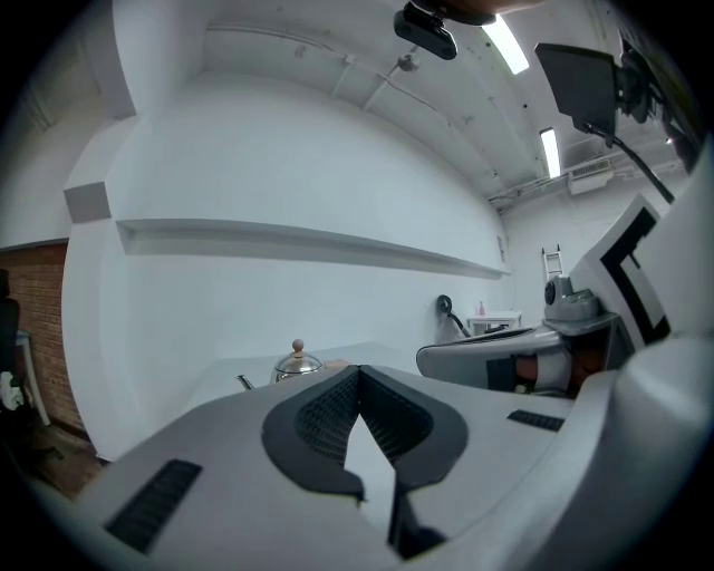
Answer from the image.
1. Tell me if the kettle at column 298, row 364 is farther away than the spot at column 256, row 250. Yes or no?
No
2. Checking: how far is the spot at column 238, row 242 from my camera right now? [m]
0.825 m
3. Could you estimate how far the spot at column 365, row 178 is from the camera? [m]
1.155 m
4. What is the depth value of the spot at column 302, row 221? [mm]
884 mm
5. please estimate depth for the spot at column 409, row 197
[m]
1.395 m
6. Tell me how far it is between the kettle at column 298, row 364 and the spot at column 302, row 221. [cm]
80.7 cm
